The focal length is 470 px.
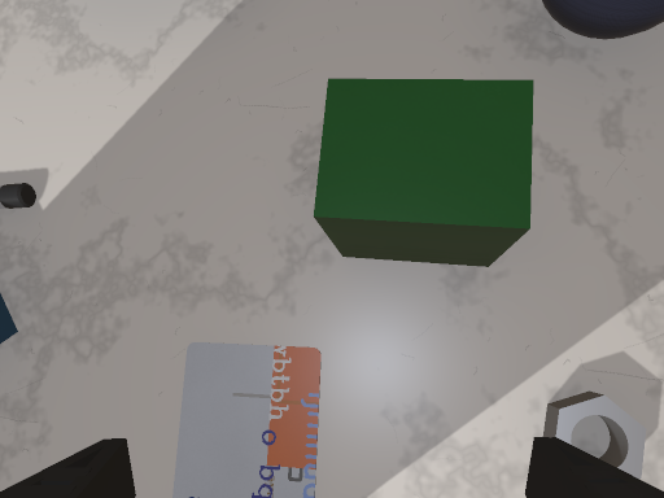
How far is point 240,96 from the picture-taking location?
0.680 feet

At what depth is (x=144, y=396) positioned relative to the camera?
0.617ft

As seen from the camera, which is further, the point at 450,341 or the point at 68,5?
the point at 68,5

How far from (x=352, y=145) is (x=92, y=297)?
5.36 inches

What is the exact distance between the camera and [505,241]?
0.134 meters

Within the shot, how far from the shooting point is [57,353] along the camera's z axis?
0.197 metres

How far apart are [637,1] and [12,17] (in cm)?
27.2

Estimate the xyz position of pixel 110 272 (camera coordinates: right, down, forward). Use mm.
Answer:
(-93, 10, 200)

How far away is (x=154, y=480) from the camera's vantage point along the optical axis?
0.594 feet

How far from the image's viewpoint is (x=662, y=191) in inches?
6.83

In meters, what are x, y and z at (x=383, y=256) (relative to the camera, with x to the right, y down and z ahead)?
(0.019, 0.003, 0.176)

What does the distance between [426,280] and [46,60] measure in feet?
0.676

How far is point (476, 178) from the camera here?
0.402ft

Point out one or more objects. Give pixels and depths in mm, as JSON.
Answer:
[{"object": "block", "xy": [426, 169], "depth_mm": 125}, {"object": "card", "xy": [248, 422], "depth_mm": 179}, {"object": "nut", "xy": [617, 426], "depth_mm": 151}]

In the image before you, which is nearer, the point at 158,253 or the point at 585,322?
the point at 585,322

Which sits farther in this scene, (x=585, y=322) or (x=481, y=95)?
(x=585, y=322)

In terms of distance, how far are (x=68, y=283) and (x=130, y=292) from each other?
0.029 metres

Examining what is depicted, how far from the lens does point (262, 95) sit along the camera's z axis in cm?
20.6
